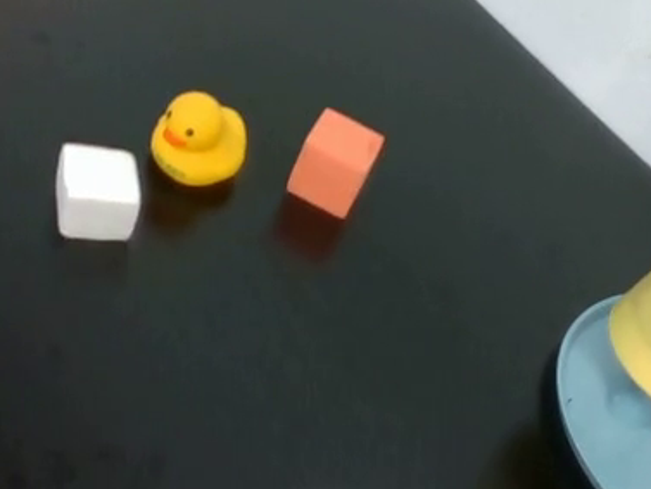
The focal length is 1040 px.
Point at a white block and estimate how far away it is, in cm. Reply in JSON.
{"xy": [99, 201], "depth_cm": 45.2}
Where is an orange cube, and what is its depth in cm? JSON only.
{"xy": [341, 149], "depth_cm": 51.0}
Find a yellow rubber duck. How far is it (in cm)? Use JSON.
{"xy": [199, 140], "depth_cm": 49.5}
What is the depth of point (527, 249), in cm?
56.5
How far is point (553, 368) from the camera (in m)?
0.515
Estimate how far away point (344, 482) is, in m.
0.430
